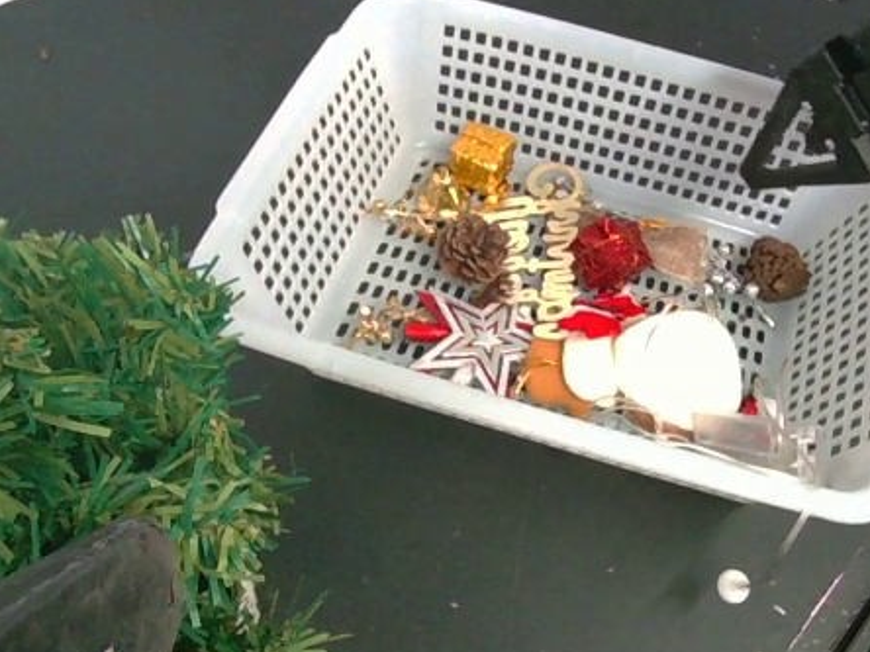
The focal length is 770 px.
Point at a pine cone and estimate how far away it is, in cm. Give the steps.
Pixel: (473, 245)
Endpoints: (439, 236), (505, 261)
Apparent size = √((505 - 439)² + (261 - 236)²) = 71 px
Actual size ≈ 4.3 cm
Distance = focal length · actual size / apparent size = 770 · 4.3 / 71 = 46.6 cm
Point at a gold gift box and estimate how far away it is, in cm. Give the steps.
Pixel: (484, 147)
Endpoints: (472, 188), (492, 129)
Apparent size = √((492 - 472)² + (188 - 129)²) = 62 px
Actual size ≈ 4.1 cm
Distance = focal length · actual size / apparent size = 770 · 4.1 / 62 = 50.9 cm
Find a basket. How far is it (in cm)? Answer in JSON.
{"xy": [655, 124], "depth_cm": 49.8}
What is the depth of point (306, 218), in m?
0.433
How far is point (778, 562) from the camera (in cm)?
41.9
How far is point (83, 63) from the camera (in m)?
0.558
